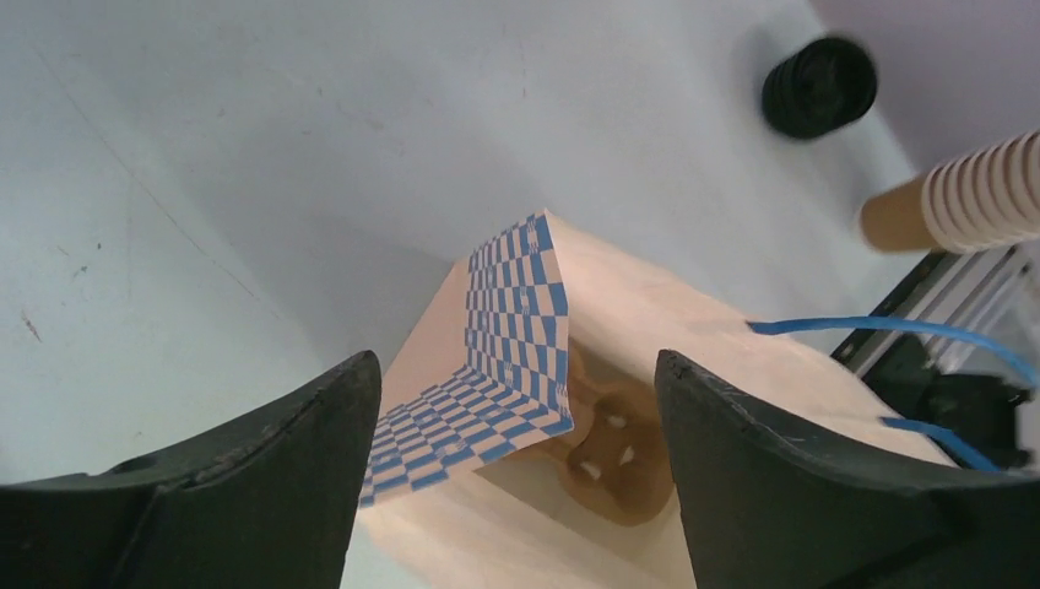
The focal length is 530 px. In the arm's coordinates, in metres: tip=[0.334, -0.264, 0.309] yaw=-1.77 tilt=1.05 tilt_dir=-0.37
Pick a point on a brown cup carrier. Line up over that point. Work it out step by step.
Brown cup carrier: pixel (608, 457)
Where the gripper would land: (418, 369)
Offset right in the picture ≈ 0.167 m
Offset up in the picture ≈ -0.076 m
Picture right, in the arm's axes = (cos(yaw), sin(yaw)) = (cos(-1.77), sin(-1.77)) = (-0.198, -0.980)
Picture up, in the arm's axes = (-sin(yaw), cos(yaw)) = (0.980, -0.198)
Move = offset right × picture right + offset up × picture up = 0.167 × (-0.198, -0.980) + (-0.076) × (0.980, -0.198) = (-0.108, -0.149) m
Goal = tip + move = (0.334, -0.264) + (-0.108, -0.149) = (0.226, -0.413) m
Length of the move = √((-0.108)² + (-0.149)²) = 0.184 m
Lined up already (within 0.02 m)? 0.184 ≥ 0.02, so no
